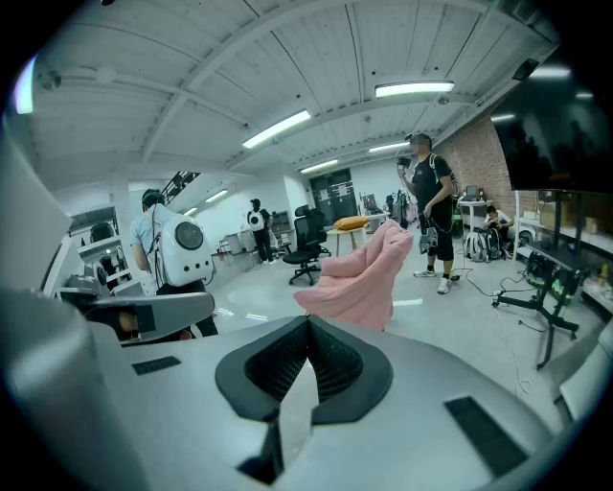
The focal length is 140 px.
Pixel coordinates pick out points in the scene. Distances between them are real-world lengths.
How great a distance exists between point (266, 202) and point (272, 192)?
39.5 centimetres

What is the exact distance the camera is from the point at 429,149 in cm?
106.3

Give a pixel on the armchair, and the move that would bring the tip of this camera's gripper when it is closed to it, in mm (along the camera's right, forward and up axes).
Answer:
(364,279), offset (271, 535, -107)

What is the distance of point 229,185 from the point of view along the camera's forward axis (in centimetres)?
473.3

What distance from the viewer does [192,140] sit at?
1891 mm

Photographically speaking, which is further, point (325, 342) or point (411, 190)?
point (411, 190)

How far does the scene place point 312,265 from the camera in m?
2.794

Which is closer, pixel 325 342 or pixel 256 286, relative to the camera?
pixel 325 342

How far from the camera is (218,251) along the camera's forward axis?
5166 millimetres

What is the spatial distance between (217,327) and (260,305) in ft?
2.084

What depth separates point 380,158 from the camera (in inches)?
174.05

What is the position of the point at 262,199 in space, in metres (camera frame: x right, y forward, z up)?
(-1.481, 4.561, 1.492)

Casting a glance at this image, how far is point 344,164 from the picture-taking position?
4796 millimetres

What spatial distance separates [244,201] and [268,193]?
3.320 feet

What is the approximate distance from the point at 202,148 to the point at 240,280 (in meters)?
2.936

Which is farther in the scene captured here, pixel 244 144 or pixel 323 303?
pixel 244 144

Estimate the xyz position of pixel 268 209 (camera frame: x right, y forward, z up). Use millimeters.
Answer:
(-1275, 4567, 1161)

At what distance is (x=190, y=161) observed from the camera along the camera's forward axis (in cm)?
236.1
